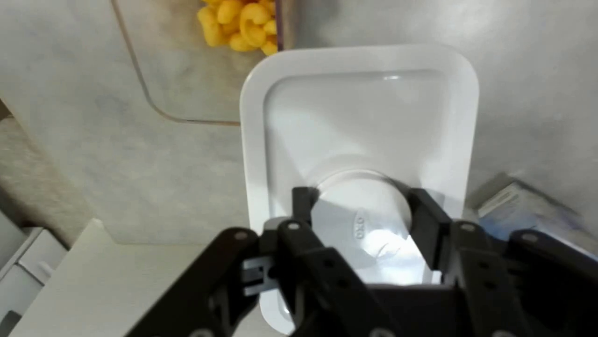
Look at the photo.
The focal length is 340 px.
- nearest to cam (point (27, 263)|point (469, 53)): Point (469, 53).
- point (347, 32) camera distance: 346 mm.
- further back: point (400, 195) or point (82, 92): Point (82, 92).
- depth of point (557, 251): 110 mm.
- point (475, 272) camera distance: 93 mm.
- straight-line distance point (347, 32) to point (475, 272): 302 mm.
